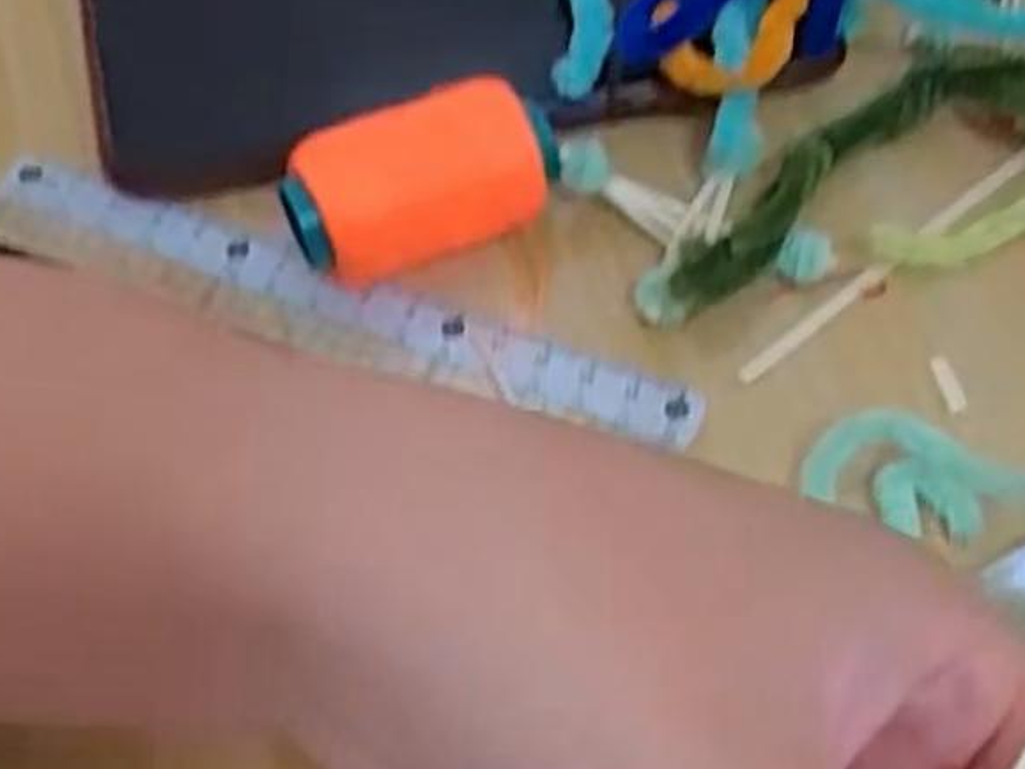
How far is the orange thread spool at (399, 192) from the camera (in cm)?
28.9
